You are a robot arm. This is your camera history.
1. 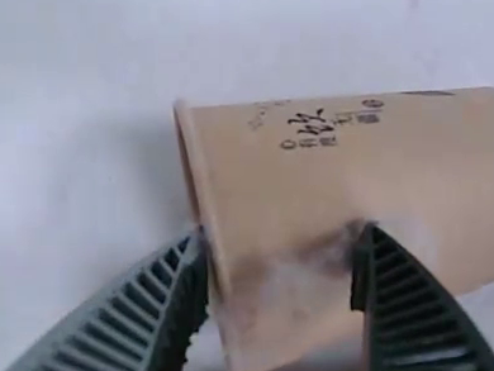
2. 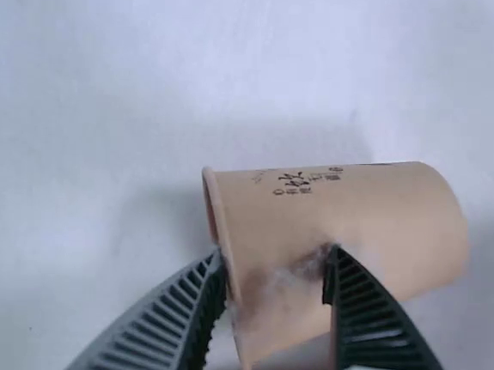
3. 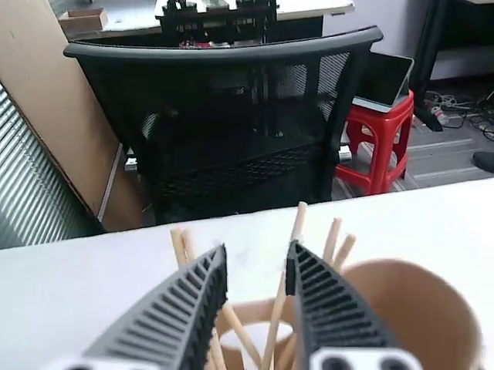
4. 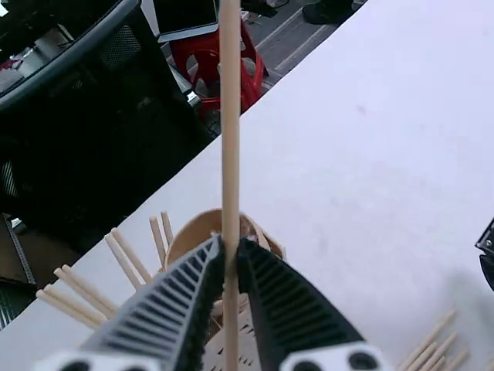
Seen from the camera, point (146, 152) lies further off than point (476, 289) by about 42.2 centimetres.
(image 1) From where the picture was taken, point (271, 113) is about 13.5 centimetres away.
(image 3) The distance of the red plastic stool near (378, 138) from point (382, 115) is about 9.8 centimetres.
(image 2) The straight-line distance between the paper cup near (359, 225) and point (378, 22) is 9.9 centimetres.
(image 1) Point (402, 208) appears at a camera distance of 13.0 centimetres.
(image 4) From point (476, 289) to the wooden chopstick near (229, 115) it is 34.6 centimetres.
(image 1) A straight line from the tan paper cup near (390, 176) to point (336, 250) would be 2.1 centimetres long.
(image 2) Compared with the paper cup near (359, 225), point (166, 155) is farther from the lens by 3.9 centimetres.
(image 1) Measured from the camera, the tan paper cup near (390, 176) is 13.0 centimetres away.
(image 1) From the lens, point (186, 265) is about 11.6 centimetres away.
